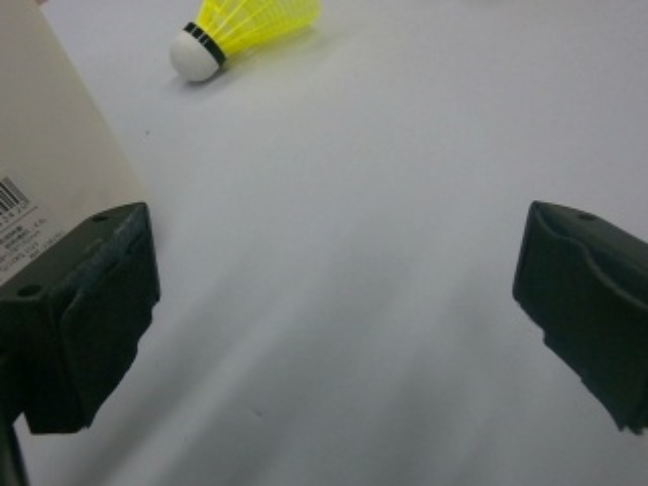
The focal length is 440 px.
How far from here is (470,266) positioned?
142 mm

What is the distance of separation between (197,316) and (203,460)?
0.150 ft

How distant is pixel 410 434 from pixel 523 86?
15.8 centimetres

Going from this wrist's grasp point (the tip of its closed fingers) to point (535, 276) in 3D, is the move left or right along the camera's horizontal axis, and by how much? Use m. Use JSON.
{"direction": "right", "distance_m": 0.043}

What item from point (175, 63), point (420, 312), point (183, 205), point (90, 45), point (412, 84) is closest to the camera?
point (420, 312)

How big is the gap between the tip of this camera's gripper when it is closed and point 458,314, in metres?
0.05

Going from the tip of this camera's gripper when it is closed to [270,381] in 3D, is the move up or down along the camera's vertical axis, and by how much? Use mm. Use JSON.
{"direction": "down", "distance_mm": 45}

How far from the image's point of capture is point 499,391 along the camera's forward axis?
0.384ft

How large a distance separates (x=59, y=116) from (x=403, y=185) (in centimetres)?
11.6

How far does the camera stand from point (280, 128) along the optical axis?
204 millimetres

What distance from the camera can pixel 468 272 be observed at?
0.14 metres

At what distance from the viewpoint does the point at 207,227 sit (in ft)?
0.56

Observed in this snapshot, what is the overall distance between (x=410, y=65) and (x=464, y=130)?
0.06 metres

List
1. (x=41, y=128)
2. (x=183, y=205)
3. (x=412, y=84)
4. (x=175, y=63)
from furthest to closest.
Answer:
(x=175, y=63), (x=412, y=84), (x=183, y=205), (x=41, y=128)

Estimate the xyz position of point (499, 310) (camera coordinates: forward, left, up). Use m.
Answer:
(0.131, -0.052, -0.020)

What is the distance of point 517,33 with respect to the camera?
0.22 m

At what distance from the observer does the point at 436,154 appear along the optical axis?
17.7 cm

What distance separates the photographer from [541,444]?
0.11 metres

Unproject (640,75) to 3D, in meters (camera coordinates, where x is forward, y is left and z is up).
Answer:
(0.188, -0.133, 0.070)

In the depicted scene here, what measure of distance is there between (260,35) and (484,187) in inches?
6.09

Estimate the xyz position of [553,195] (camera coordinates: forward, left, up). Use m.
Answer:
(0.155, -0.080, 0.017)

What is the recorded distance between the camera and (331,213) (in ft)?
0.54

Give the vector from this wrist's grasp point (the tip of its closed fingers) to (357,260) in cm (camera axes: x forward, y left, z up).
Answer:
(4.3, -1.1, -1.0)

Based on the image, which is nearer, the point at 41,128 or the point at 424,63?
the point at 41,128

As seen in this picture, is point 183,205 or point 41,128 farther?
point 183,205

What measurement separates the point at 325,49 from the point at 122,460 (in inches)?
8.53

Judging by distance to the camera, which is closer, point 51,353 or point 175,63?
point 51,353
